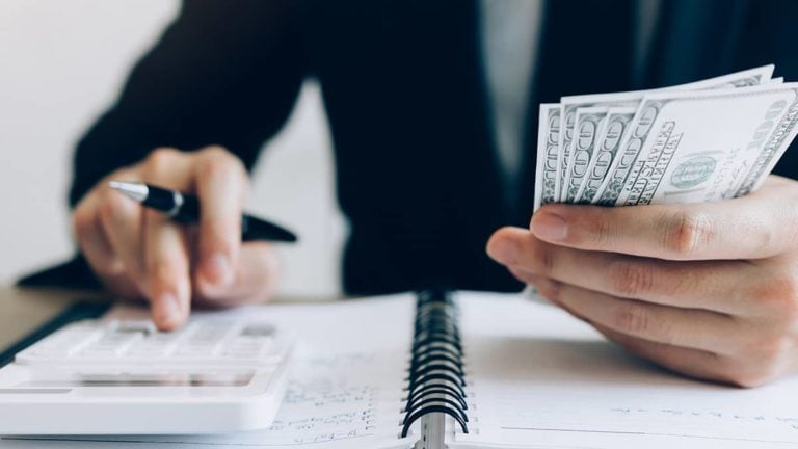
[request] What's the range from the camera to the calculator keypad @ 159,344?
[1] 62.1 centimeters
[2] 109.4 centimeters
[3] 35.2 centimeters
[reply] [3]
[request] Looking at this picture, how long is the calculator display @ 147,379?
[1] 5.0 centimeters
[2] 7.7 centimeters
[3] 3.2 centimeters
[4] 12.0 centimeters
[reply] [2]
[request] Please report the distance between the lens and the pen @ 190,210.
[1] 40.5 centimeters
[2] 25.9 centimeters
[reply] [1]
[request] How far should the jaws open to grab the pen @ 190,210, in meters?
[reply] 0.011 meters
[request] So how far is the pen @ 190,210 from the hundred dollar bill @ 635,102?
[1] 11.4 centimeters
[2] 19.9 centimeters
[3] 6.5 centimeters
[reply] [2]
